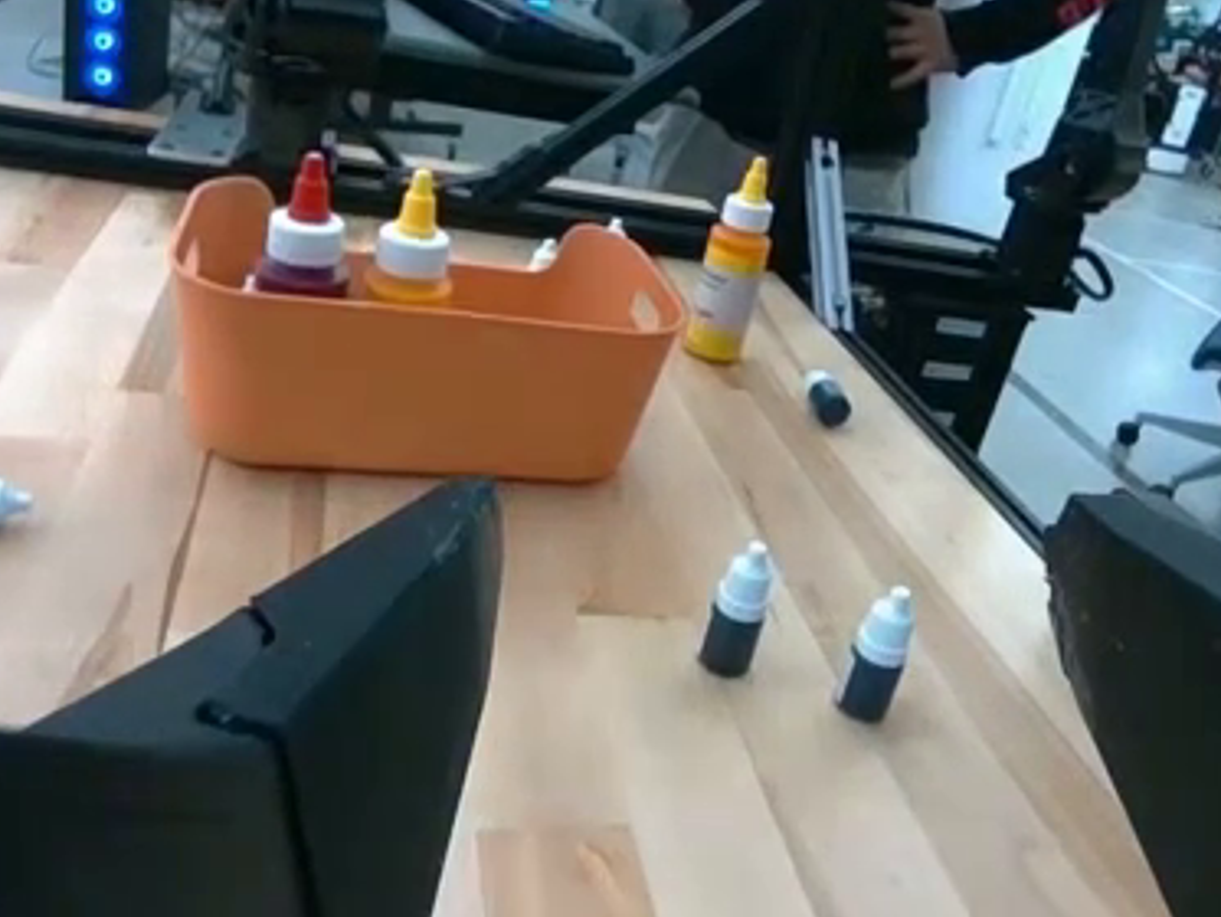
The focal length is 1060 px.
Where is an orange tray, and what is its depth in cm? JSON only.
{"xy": [495, 384], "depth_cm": 43.4}
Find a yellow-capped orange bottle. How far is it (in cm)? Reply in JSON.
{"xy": [734, 260], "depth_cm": 63.5}
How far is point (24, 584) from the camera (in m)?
0.35
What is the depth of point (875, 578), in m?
0.47
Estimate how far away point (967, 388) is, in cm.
111.6
